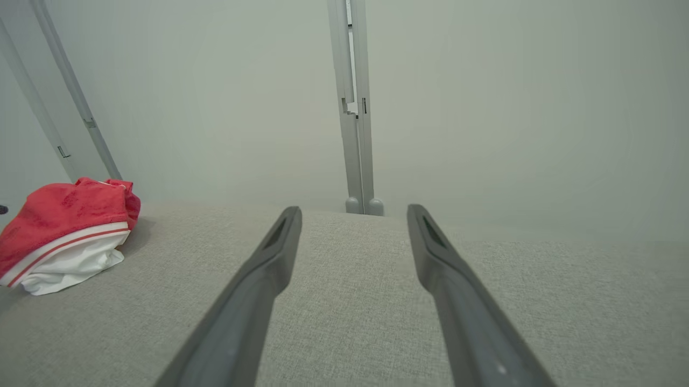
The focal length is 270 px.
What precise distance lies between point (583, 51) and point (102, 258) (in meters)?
0.818

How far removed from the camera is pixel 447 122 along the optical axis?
0.576m

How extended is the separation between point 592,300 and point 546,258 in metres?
0.063

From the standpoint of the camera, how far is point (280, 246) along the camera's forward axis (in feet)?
0.291

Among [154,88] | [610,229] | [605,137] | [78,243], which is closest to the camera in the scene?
[78,243]

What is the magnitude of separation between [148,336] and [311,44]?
23.89 inches

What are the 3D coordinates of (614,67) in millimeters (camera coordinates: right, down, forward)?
(477, -220, 442)

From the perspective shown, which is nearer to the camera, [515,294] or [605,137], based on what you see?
[515,294]

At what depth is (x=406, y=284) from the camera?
0.266 meters

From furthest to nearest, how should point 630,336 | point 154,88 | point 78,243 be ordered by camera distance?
point 154,88
point 78,243
point 630,336

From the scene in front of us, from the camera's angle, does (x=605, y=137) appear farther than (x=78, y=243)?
Yes

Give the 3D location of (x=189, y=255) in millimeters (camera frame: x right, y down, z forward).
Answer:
(-203, 83, 346)

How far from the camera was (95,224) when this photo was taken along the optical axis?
1.098 ft

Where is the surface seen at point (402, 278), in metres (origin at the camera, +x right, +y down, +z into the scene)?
(0.061, 0.089, 0.275)

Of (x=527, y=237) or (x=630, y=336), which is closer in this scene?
(x=630, y=336)

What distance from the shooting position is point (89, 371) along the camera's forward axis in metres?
0.213

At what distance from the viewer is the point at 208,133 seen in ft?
2.679

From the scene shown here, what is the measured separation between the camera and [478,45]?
0.499 m

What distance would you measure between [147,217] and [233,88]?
0.418 meters

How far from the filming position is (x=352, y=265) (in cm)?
30.1

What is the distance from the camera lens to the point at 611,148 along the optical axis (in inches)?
19.37

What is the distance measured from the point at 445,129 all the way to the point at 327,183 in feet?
1.108

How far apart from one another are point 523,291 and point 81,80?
1.400m
